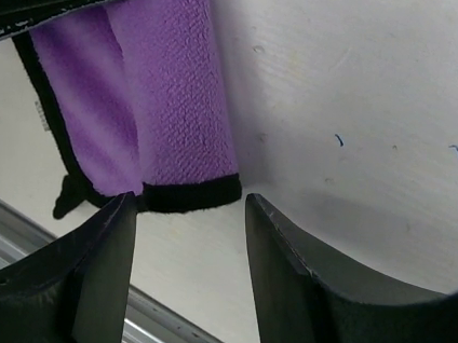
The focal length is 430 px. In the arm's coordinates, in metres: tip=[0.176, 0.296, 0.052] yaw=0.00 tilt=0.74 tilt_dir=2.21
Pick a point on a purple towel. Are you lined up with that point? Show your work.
Purple towel: at (133, 65)
Where the gripper would land if lowered vertically: (207, 190)
Error right in the image ≈ -0.030 m
Error up in the image ≈ 0.045 m
Image right, in the arm's axes = (cos(yaw), sin(yaw)) = (cos(0.00), sin(0.00)) = (1.000, 0.000)
Image up, in the arm's axes = (-sin(yaw), cos(yaw)) = (0.000, 1.000)
Move = error right × image right + error up × image up = -0.030 × (1.000, 0.000) + 0.045 × (0.000, 1.000) = (-0.030, 0.045) m
New position = tip + move = (0.176, 0.296) + (-0.030, 0.045) = (0.146, 0.341) m
Distance to move = √((-0.030)² + 0.045²) = 0.054 m
Lined up (within 0.02 m)? 0.054 ≥ 0.02, so no
